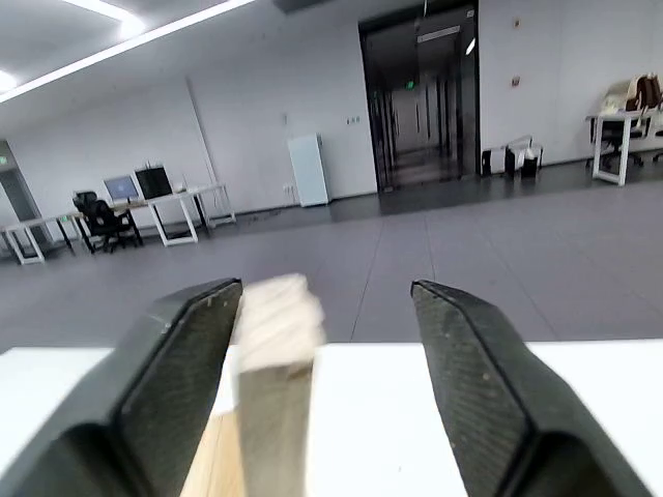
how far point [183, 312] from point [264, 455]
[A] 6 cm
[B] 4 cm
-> A
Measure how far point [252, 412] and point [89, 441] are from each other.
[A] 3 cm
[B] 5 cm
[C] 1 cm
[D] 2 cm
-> B
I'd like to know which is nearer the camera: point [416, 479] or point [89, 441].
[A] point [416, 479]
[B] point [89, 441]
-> B
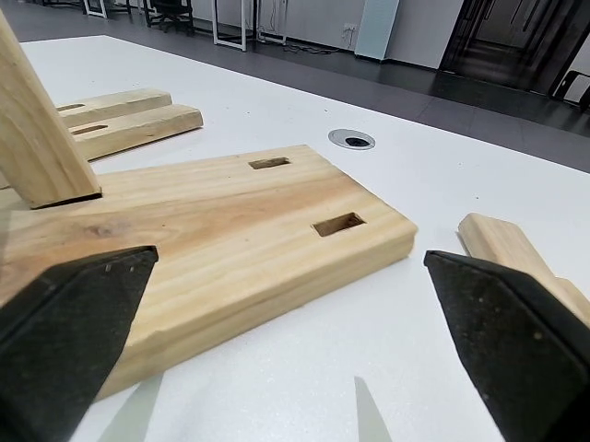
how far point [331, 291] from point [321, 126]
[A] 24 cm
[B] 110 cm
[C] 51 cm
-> A
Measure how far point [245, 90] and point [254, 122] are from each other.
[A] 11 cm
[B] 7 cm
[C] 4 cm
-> A
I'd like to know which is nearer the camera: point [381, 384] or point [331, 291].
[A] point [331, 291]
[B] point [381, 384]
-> B
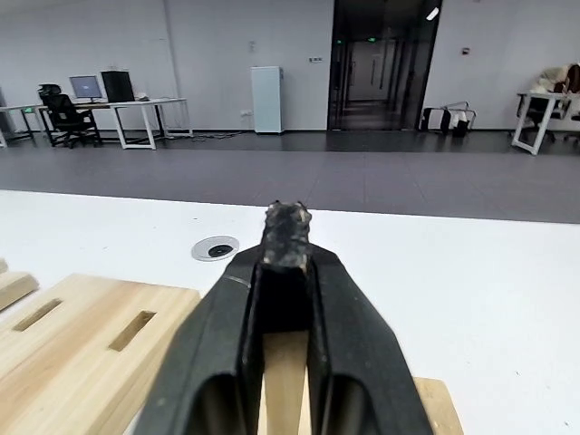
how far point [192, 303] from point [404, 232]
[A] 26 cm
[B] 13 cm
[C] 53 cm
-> A
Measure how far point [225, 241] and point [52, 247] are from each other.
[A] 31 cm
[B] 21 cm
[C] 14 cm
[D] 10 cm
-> B
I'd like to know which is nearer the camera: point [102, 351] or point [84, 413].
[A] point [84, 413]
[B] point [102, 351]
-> A
